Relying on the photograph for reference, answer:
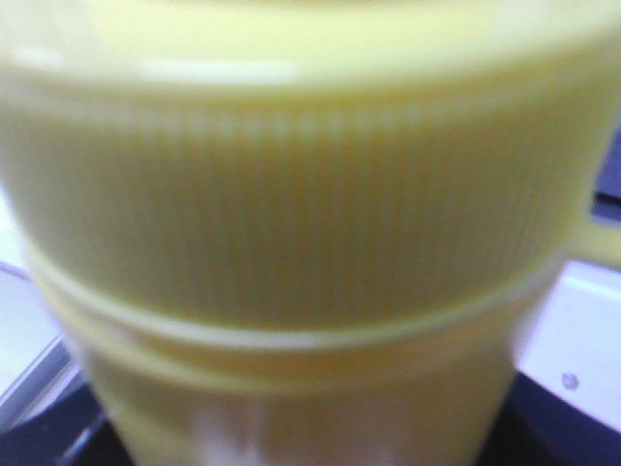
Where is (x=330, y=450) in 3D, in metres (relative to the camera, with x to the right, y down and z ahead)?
(0.003, 0.031, 0.064)

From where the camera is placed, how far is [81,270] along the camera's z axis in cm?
9.5

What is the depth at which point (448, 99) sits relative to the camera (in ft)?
0.310

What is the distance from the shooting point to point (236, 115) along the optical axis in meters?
0.086

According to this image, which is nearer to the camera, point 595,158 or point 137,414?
point 137,414

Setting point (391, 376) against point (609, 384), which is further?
point (609, 384)

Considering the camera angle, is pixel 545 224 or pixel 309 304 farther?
pixel 545 224

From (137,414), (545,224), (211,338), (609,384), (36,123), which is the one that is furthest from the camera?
(609,384)

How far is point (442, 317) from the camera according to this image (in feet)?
0.277

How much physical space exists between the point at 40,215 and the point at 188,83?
0.143ft

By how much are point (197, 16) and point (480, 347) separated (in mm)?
148

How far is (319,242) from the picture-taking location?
7.6cm

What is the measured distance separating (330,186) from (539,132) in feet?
0.184

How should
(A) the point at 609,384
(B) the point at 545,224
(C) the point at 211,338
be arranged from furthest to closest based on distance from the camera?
1. (A) the point at 609,384
2. (B) the point at 545,224
3. (C) the point at 211,338

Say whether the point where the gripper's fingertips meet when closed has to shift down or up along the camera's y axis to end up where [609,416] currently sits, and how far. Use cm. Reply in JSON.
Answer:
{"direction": "down", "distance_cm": 6.7}

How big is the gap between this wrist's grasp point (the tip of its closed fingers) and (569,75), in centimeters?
9.1

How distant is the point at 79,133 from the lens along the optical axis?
0.091m

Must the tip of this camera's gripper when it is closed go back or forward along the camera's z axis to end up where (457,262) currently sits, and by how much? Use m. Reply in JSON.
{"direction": "back", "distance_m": 0.027}

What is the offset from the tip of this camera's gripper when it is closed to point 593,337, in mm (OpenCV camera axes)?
(162, 35, 162)

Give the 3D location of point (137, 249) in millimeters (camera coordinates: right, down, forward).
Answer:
(-30, 5, 84)

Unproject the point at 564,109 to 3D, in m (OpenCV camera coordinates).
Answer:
(0.061, -0.027, 0.114)

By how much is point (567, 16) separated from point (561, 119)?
0.038 metres

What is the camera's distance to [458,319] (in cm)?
8.7

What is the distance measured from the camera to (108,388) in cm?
6.2

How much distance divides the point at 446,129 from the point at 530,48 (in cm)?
4.7

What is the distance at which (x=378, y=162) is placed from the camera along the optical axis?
0.083 meters

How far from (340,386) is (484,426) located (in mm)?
31
